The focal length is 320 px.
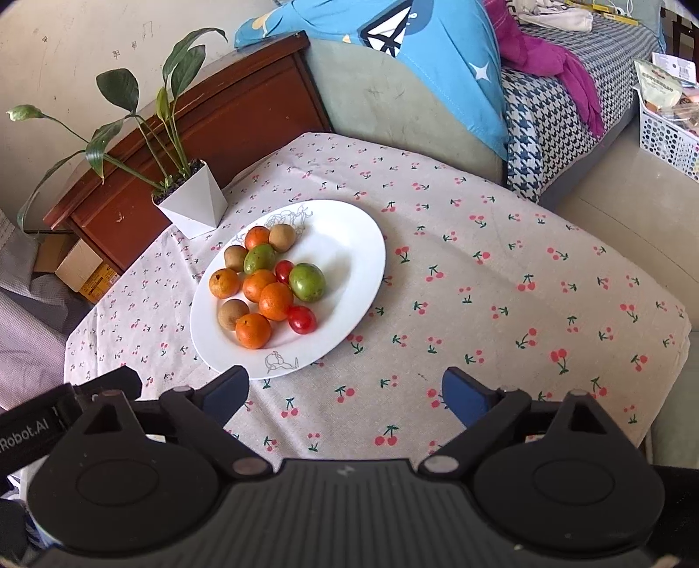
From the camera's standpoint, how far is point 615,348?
0.166 m

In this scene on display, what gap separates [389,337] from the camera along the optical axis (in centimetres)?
23.7

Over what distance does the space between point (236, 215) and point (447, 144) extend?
0.960 ft

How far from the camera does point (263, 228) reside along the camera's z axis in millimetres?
322

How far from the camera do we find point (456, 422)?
0.186m

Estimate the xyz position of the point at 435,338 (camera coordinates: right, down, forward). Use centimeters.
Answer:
(6.4, 3.1, 22.4)

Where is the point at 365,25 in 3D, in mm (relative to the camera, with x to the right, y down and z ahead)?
(25, -320, 289)

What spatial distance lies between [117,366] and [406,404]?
1.121 ft

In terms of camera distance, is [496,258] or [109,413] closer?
[109,413]

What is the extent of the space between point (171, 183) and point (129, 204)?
0.331 ft

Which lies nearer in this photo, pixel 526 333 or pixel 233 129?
pixel 526 333

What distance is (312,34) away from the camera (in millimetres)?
374

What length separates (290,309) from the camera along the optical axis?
0.838 ft

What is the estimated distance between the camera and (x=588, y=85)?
370 mm

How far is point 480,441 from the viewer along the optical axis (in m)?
0.063

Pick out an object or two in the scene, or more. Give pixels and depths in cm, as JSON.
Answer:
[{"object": "potted plant", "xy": [192, 201], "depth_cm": 38.2}, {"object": "fruits", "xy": [264, 280], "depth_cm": 27.8}]

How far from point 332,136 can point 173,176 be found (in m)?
0.245
